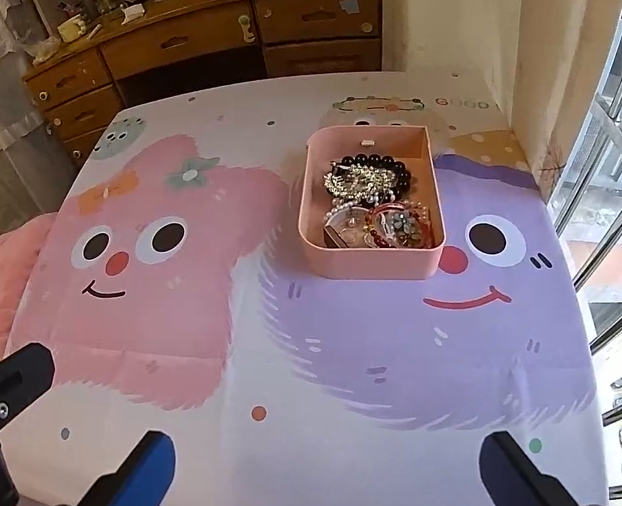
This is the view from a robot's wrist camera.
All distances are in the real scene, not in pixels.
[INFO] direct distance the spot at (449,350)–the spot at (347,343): 8.8 centimetres
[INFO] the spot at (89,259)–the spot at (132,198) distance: 10.2 centimetres
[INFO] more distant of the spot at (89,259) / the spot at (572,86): The spot at (89,259)
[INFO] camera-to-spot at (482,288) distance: 32.9 centimetres
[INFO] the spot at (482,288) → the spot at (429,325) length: 6.7 centimetres
